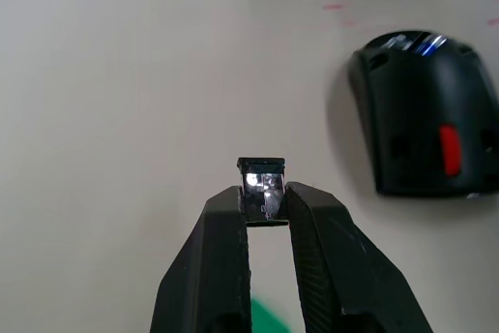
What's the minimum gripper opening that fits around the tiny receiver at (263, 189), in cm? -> 1.1 cm
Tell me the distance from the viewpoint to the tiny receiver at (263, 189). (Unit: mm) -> 101 mm
